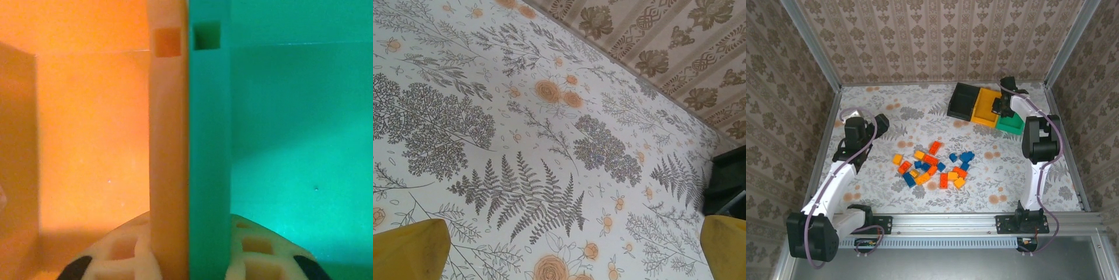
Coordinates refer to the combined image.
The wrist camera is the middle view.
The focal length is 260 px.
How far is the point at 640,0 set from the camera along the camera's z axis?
1.386 ft

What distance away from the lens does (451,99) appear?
0.990 ft

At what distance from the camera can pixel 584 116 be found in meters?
0.39

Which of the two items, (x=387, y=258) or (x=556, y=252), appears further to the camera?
(x=556, y=252)

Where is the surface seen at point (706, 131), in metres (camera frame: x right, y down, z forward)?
(0.319, -0.018, 0.535)

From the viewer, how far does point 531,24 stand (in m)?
0.42

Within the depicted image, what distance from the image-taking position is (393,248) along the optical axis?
0.07 meters

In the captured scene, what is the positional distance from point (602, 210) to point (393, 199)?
228mm

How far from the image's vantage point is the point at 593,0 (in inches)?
17.54

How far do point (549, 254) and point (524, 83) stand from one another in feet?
0.73

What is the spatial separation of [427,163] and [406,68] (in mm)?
117

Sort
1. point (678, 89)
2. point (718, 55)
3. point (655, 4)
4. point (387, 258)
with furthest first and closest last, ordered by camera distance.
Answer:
point (678, 89) → point (718, 55) → point (655, 4) → point (387, 258)

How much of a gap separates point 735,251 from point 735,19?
1.524ft

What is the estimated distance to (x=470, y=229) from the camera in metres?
0.25

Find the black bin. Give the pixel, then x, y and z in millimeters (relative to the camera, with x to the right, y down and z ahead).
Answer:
(745, 181), at (291, 65, 384)

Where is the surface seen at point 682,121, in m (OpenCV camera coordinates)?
(0.251, -0.037, 0.507)

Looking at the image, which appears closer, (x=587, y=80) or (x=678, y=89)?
(x=587, y=80)

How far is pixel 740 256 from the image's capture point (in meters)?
0.07
